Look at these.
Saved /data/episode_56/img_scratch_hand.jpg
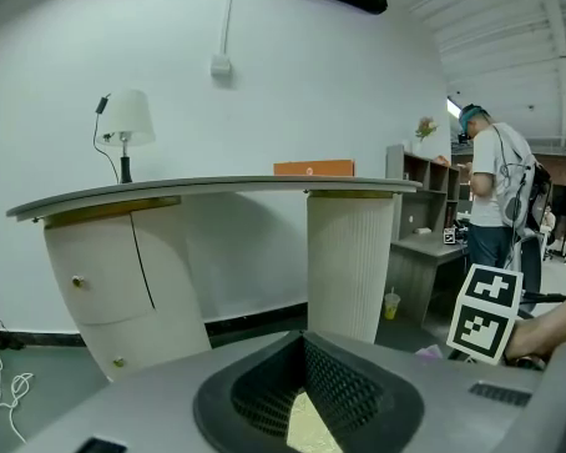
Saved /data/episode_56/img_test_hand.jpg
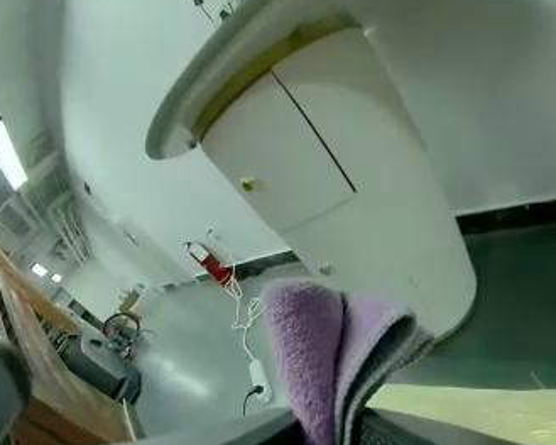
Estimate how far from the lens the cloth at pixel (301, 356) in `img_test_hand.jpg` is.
86 millimetres.
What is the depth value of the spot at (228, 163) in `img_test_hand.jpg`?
450 millimetres.
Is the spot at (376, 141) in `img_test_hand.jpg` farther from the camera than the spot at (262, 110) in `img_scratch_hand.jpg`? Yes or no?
No.
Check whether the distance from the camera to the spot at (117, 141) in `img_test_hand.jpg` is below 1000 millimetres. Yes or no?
No.
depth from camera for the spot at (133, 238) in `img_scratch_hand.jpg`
343 millimetres.
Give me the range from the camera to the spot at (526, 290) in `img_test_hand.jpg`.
450 millimetres.
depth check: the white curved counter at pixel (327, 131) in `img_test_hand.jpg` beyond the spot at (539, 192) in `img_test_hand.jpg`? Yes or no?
No.
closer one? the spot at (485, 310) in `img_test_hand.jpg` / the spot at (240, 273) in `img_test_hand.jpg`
The spot at (485, 310) in `img_test_hand.jpg`.
